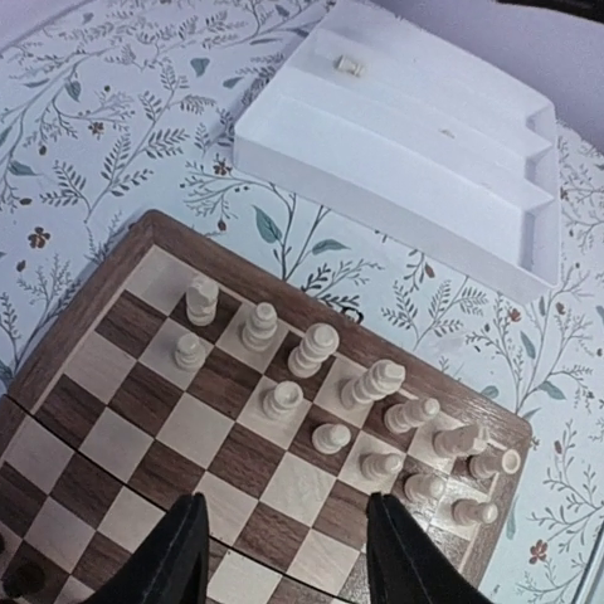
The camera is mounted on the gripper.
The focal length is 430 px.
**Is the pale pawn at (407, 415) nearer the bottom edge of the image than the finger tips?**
no

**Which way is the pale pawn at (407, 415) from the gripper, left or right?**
right

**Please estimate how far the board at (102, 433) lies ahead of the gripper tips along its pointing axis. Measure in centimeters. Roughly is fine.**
about 9 cm

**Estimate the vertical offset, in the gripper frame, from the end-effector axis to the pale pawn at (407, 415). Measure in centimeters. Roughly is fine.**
down 6 cm

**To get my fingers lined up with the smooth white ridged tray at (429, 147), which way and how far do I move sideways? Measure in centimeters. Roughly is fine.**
right 12 cm

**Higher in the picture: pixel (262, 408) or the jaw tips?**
pixel (262, 408)

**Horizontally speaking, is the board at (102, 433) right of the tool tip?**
no

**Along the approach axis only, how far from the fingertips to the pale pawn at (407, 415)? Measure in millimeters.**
about 98 mm

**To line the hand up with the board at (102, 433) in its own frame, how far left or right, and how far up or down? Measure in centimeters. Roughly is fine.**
left 9 cm / down 6 cm

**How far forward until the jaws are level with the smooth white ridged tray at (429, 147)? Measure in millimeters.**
about 300 mm

